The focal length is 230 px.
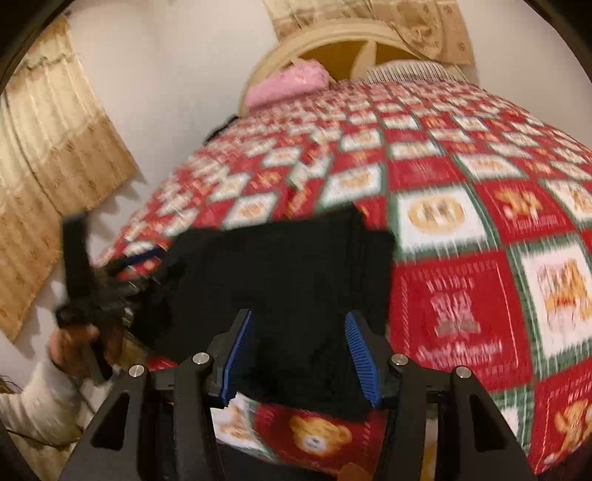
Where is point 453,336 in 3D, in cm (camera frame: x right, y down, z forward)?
(9.0, 4.8, 10.4)

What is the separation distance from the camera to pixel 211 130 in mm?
1925

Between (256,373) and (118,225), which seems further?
(118,225)

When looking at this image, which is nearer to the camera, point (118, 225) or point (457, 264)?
point (457, 264)

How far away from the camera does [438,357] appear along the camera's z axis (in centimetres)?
10.2

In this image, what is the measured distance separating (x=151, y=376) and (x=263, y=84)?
1.689 meters

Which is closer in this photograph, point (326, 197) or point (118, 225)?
point (326, 197)

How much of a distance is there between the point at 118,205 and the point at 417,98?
1.824 metres

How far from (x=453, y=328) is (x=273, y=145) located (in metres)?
0.563

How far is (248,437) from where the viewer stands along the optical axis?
123mm

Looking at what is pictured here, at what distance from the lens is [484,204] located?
14.7 centimetres

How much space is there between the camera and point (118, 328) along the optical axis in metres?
0.194

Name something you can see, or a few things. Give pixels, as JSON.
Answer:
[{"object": "pants", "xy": [281, 281]}]

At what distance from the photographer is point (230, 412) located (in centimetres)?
14.2

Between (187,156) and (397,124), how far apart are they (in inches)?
77.91

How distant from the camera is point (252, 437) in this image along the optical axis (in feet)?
0.400

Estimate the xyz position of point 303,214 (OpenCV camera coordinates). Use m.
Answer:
(0.006, -0.048, 0.274)

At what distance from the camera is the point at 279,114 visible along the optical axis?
941mm
